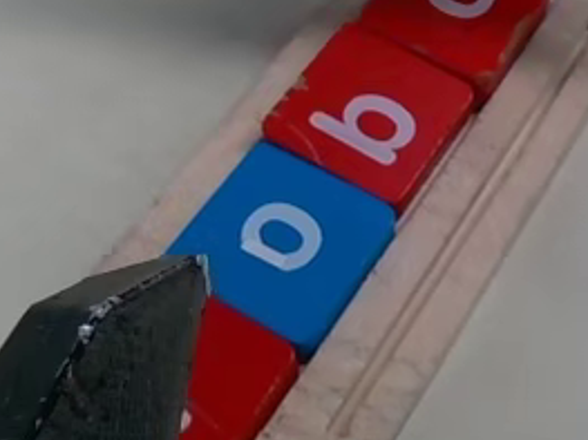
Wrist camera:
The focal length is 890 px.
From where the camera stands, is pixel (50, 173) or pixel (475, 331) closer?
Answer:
pixel (475, 331)
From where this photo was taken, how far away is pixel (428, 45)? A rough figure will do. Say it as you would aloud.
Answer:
seventeen centimetres
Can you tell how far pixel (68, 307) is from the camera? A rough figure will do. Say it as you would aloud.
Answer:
eight centimetres
